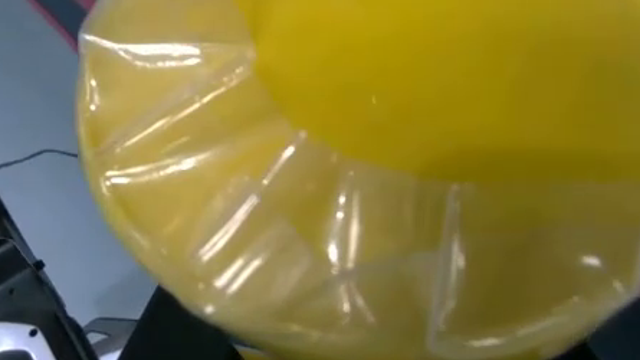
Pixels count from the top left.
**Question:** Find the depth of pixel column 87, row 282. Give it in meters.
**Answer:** 1.27

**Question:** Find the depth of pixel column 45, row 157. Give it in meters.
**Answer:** 1.43

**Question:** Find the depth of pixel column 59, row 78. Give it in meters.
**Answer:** 1.53

